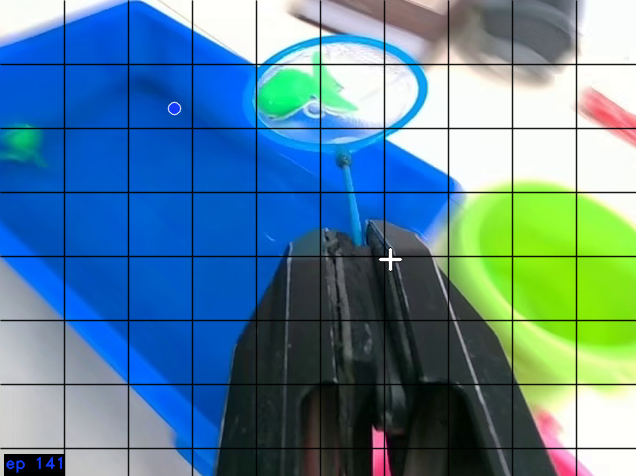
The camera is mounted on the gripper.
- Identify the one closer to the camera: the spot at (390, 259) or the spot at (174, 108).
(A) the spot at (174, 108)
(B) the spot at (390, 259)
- (B)
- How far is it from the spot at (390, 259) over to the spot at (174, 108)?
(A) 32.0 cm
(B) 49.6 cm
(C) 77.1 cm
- (A)
